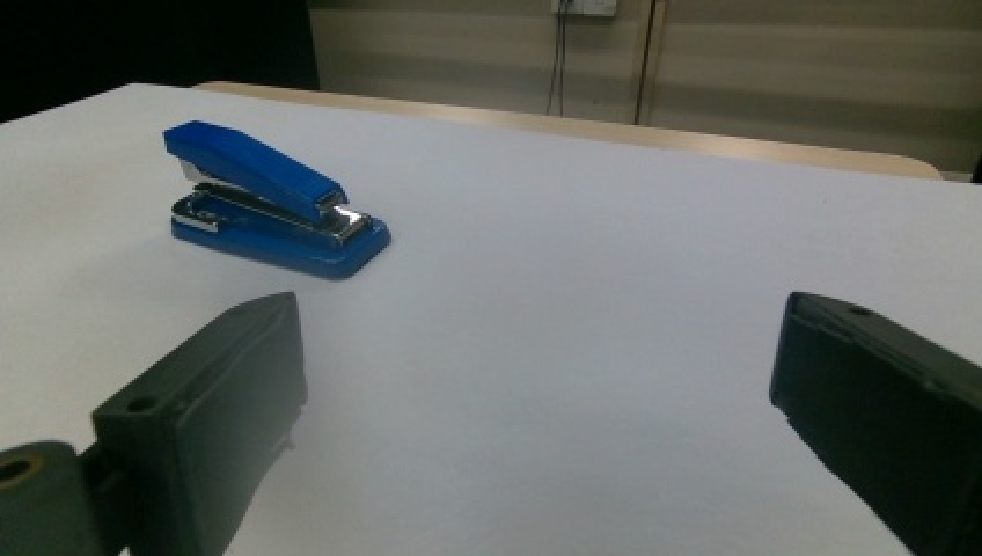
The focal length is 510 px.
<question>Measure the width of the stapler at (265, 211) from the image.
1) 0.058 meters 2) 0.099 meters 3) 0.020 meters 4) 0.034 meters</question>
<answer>1</answer>
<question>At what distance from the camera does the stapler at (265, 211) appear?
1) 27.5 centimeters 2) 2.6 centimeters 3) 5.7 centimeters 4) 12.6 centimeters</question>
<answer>1</answer>
